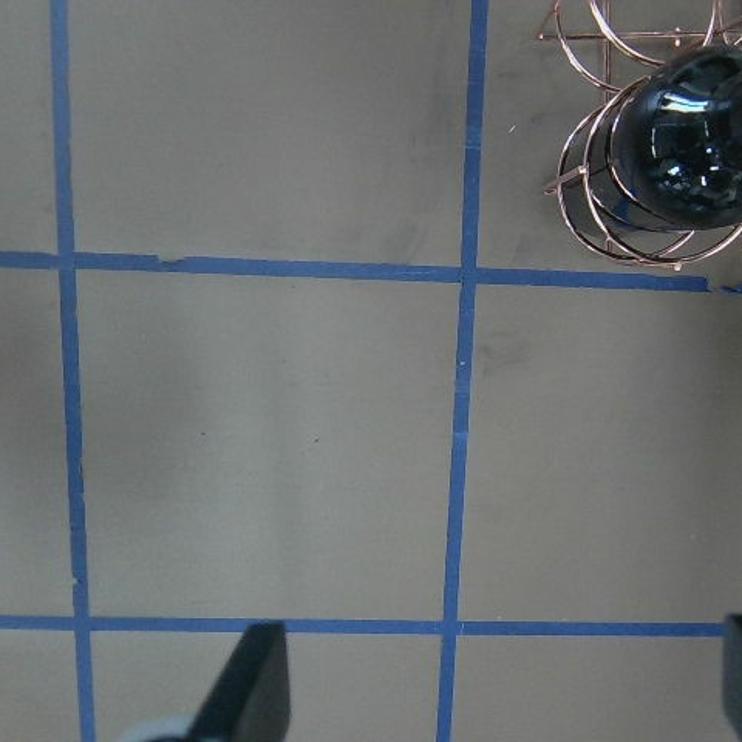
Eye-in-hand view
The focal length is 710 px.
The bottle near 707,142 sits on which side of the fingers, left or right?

Right for the bottle near 707,142.

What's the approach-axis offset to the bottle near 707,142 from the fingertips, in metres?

0.12 metres or so.

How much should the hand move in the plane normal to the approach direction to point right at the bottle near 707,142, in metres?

Move the gripper 0.08 metres to the right and 0.13 metres up.

